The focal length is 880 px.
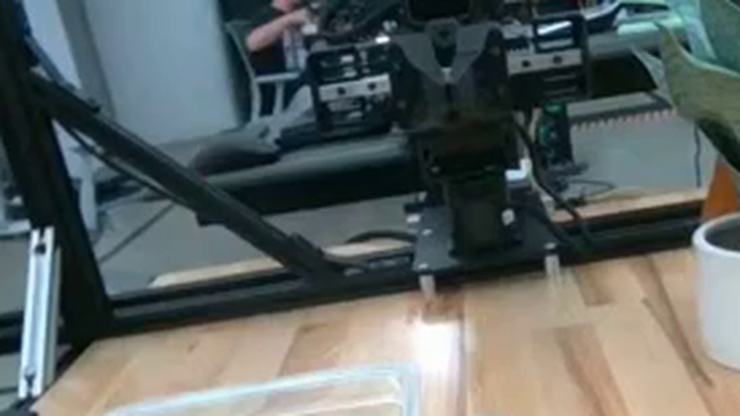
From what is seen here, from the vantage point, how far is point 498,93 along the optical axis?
57.5 centimetres

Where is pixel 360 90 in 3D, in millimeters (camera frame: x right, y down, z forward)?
(-5, -78, 614)

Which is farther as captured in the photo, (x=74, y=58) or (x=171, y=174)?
(x=74, y=58)

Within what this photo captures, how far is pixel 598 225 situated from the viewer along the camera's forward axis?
792 mm

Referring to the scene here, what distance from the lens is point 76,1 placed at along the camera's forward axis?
5023 millimetres

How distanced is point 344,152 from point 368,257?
31.7cm

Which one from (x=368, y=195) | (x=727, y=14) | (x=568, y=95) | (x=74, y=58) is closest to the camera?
(x=727, y=14)

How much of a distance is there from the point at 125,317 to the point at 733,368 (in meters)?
0.53

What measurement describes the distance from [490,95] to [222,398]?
259 mm

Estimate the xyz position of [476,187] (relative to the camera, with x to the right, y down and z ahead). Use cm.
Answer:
(9.2, -1.6, 75.4)

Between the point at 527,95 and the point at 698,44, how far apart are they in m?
0.13

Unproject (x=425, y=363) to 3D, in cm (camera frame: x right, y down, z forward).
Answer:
(3.9, 10.9, 61.0)

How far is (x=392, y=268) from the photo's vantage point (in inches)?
30.56

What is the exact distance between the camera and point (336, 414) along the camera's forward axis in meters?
0.45

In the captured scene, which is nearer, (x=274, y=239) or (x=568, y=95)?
(x=568, y=95)

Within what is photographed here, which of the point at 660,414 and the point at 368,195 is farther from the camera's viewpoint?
the point at 368,195

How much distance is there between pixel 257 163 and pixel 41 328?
45.1 cm

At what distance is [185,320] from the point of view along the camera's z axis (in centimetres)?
79.8

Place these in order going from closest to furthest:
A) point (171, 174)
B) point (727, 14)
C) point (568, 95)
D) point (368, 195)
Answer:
point (727, 14) → point (568, 95) → point (171, 174) → point (368, 195)

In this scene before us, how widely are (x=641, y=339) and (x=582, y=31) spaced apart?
20.8cm

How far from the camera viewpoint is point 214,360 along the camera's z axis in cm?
69.9

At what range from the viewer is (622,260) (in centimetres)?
73.5

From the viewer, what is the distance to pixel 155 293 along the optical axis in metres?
0.85
